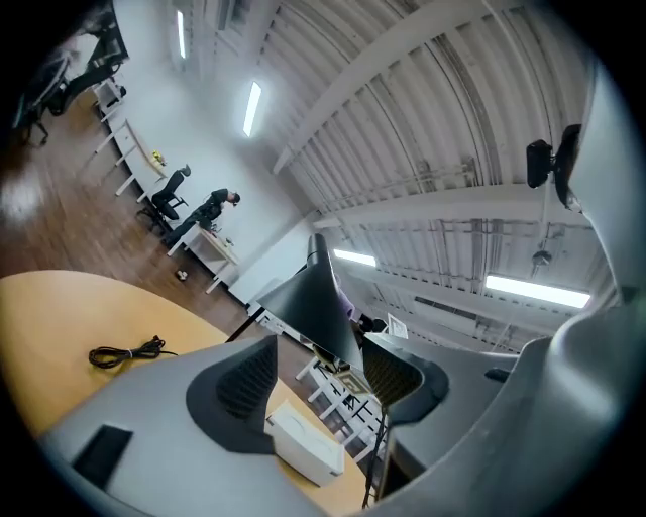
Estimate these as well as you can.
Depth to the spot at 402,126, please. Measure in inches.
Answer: 49.1
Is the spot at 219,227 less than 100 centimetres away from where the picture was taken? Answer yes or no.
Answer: No
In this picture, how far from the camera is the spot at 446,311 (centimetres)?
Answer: 235.5
